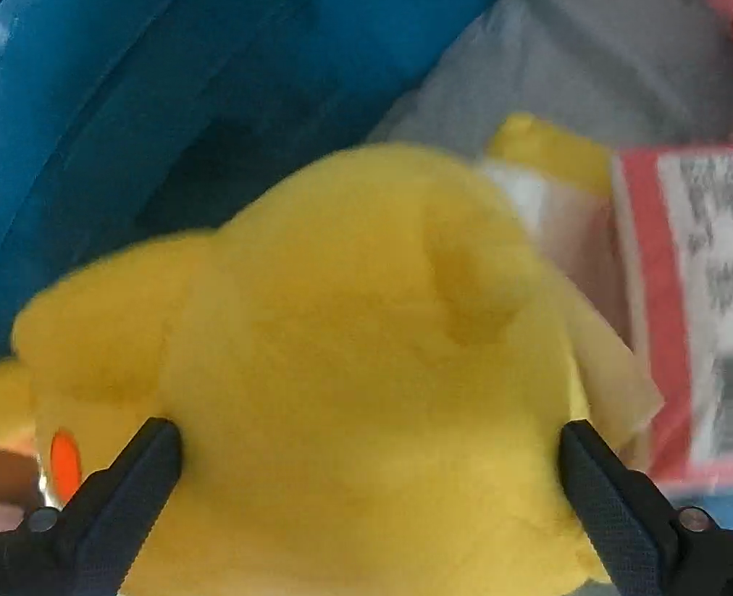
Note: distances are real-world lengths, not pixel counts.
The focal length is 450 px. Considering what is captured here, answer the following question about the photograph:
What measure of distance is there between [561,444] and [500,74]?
225 mm

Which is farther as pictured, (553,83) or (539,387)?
(553,83)

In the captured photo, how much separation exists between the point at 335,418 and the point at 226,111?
131mm

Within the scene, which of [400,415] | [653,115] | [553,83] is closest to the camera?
[400,415]

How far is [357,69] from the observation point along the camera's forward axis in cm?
20.1

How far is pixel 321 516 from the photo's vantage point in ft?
0.291

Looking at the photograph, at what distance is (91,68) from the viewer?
117 millimetres

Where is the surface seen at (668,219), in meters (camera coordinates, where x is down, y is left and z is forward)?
(-0.025, -0.095, 0.115)

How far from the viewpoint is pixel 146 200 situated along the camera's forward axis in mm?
160

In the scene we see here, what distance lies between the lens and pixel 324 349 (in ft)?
0.282

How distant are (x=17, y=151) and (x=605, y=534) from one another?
0.204 metres

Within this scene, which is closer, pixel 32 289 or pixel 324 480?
pixel 324 480

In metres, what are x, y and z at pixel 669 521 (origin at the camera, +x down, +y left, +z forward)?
(0.041, -0.056, 0.060)

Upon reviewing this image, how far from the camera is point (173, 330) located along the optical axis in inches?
3.87

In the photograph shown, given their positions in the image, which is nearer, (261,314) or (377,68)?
(261,314)

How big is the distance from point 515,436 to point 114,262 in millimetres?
107

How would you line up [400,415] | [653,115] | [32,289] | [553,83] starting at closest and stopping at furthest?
[400,415] < [32,289] < [653,115] < [553,83]

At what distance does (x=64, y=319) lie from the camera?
97mm

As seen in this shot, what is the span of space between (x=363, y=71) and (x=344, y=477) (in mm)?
195

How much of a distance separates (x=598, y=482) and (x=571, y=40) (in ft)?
0.829

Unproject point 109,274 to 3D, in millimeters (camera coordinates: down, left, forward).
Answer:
(-6, 67, 103)

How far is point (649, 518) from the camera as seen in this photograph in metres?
0.062

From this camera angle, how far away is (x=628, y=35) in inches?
7.84
